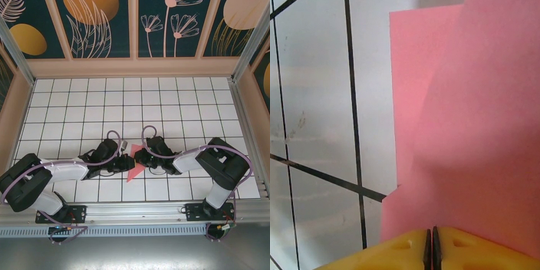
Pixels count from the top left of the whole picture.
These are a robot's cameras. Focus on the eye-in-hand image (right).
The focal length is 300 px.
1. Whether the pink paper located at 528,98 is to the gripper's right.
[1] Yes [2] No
1
